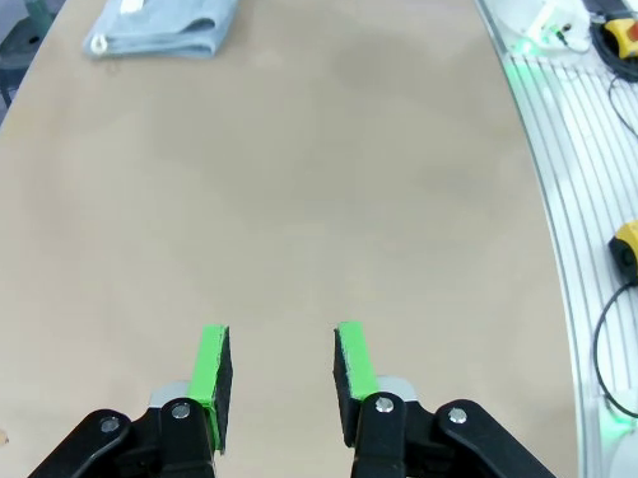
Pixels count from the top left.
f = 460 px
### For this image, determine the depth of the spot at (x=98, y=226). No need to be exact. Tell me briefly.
39 centimeters from the camera.

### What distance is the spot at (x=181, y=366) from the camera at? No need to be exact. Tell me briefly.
The camera is 34 centimeters from the spot at (x=181, y=366).

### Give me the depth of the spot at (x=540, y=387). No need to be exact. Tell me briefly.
It's about 36 centimeters away.

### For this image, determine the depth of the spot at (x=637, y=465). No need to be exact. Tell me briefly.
The camera is 43 centimeters from the spot at (x=637, y=465).

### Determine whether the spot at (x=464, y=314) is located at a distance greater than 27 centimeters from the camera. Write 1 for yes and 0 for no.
1

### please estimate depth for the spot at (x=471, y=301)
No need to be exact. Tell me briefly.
39 centimeters.

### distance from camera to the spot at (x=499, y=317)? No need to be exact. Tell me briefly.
The camera is 38 centimeters from the spot at (x=499, y=317).

